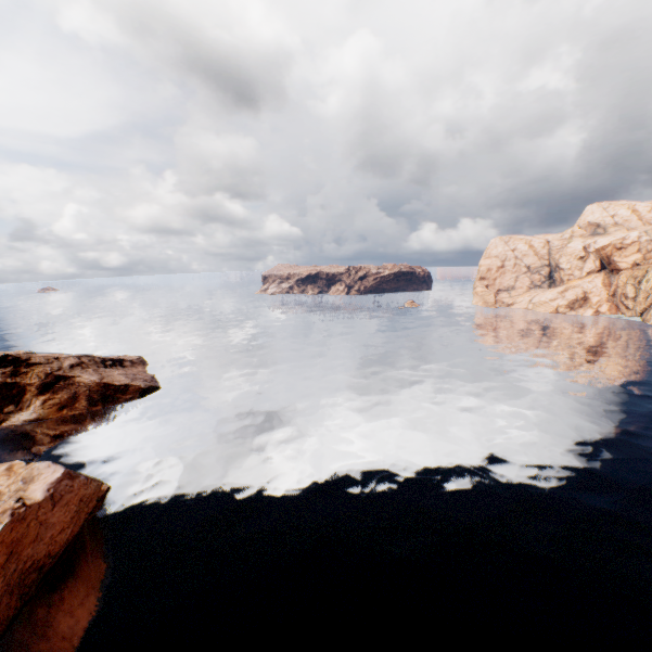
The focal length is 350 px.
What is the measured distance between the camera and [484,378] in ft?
209

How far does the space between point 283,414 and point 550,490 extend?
3335 cm

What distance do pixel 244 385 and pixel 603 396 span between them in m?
59.3

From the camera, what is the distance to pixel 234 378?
220 ft

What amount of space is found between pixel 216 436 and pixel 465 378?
4455 cm

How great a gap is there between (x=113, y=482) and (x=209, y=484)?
1066 centimetres

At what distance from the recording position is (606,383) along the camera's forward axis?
197 ft

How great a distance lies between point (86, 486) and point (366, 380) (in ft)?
148

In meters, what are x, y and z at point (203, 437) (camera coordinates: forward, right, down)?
(45.57, -16.17, 14.69)

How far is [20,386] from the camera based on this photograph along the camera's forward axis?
170ft

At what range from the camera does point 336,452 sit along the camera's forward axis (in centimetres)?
4141

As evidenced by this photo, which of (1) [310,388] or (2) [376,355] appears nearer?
(1) [310,388]

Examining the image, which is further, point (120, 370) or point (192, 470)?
point (120, 370)

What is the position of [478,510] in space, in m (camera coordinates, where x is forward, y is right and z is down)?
(31.76, 14.05, 16.92)

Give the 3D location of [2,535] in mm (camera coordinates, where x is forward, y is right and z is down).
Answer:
(21409, -20102, 12996)

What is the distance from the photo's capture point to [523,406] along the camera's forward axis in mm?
52218

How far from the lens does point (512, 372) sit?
66.1m

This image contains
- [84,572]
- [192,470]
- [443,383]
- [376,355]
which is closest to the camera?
[84,572]

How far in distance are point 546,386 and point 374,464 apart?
38.4m

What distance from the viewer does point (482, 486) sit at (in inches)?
1375

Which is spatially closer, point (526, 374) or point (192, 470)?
point (192, 470)

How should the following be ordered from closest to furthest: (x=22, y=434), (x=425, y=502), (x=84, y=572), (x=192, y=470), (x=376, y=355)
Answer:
1. (x=84, y=572)
2. (x=425, y=502)
3. (x=192, y=470)
4. (x=22, y=434)
5. (x=376, y=355)

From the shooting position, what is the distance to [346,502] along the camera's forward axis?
33146 millimetres
